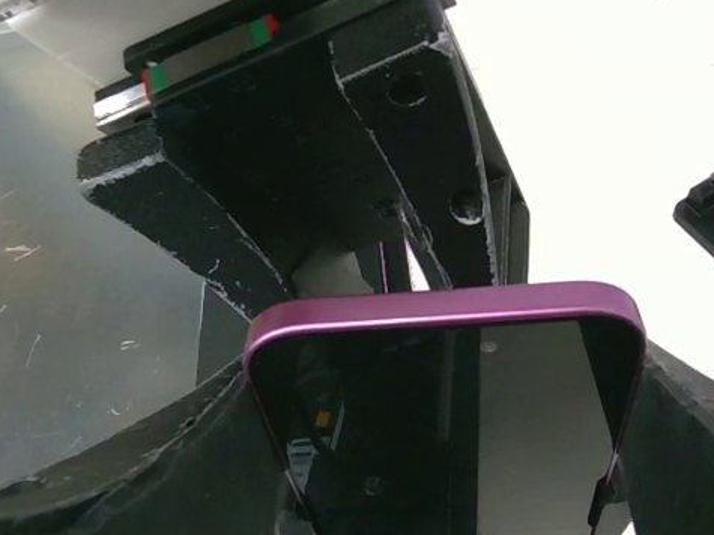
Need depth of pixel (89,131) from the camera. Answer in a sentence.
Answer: Looking through the camera, pixel (89,131) is about 59.8cm away.
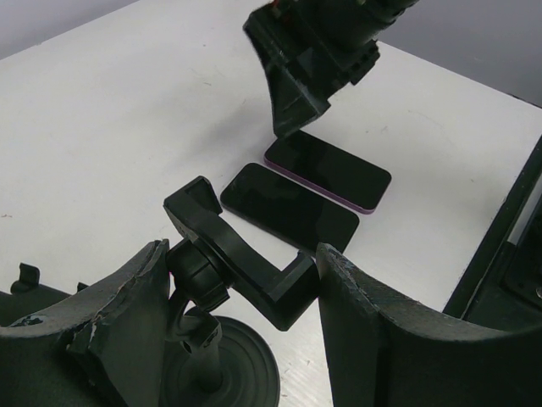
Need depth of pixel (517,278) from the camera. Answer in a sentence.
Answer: Looking through the camera, pixel (517,278) is about 37.9cm away.
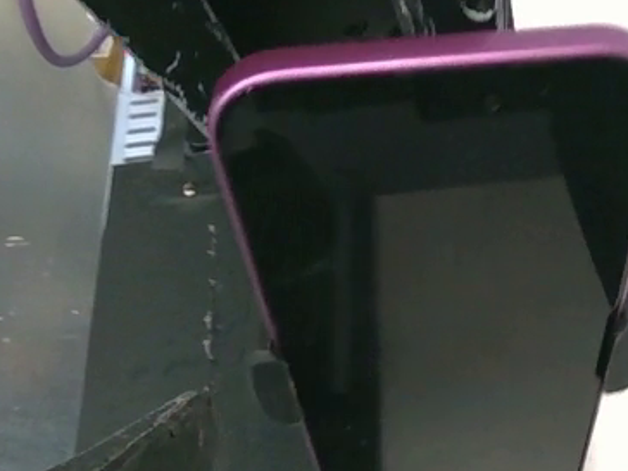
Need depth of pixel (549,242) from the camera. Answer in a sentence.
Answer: Looking through the camera, pixel (549,242) is about 13.1cm away.
